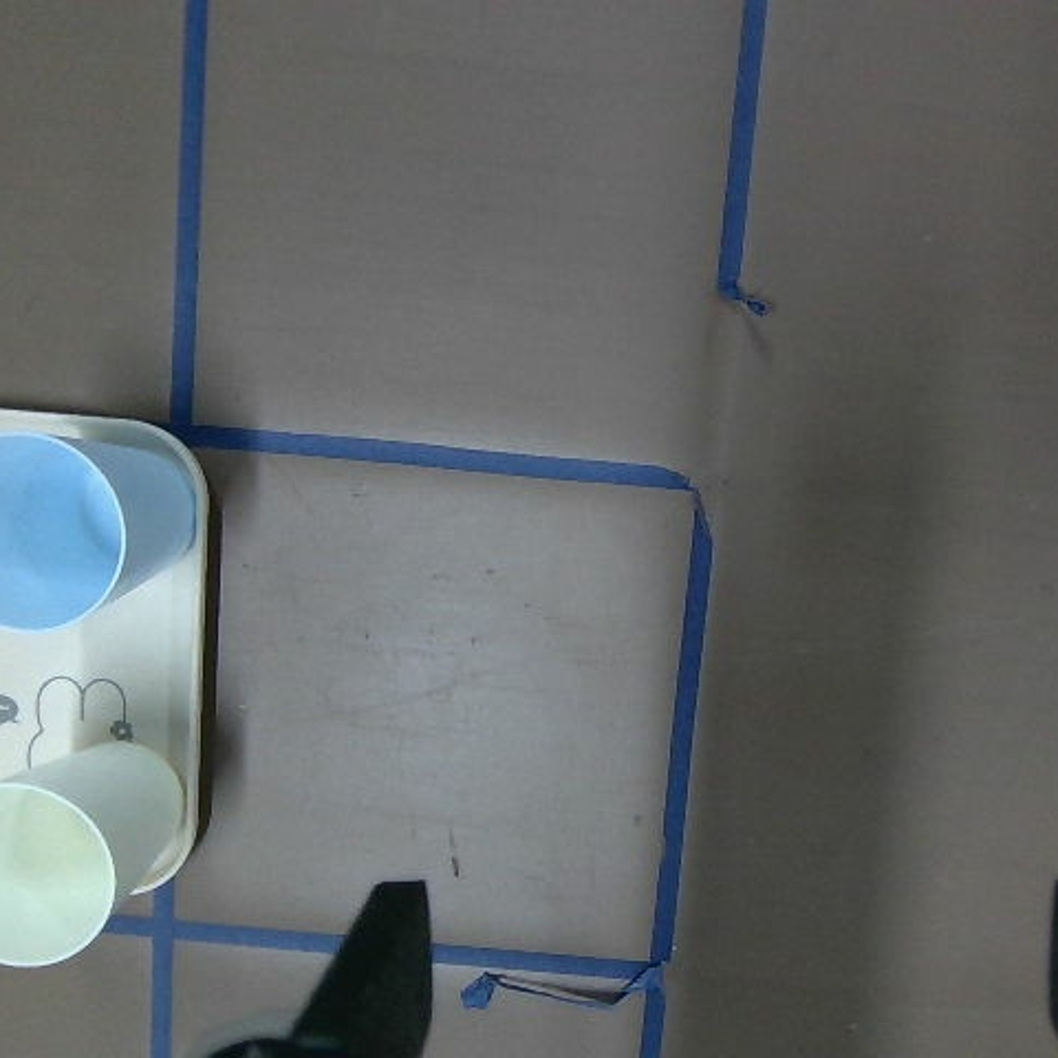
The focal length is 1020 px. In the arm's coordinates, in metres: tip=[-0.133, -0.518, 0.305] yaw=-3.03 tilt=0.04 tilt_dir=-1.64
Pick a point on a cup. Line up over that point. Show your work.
Cup: pixel (71, 519)
Spot straight below the gripper: (699, 604)
Offset right in the image ≈ -0.283 m
Offset up in the image ≈ 0.046 m
Image right, in the arm's axes = (cos(yaw), sin(yaw)) = (cos(-3.03), sin(-3.03)) = (-0.994, -0.111)
Image up, in the arm's axes = (-sin(yaw), cos(yaw)) = (0.111, -0.994)
Move = offset right × image right + offset up × image up = -0.283 × (-0.994, -0.111) + 0.046 × (0.111, -0.994) = (0.286, -0.014) m
Target = tip + move = (-0.133, -0.518) + (0.286, -0.014) = (0.153, -0.532) m
Distance to move = √(0.286² + (-0.014)²) = 0.286 m
Lined up before the move (within 0.02 m)? 0.286 ≥ 0.02, so no
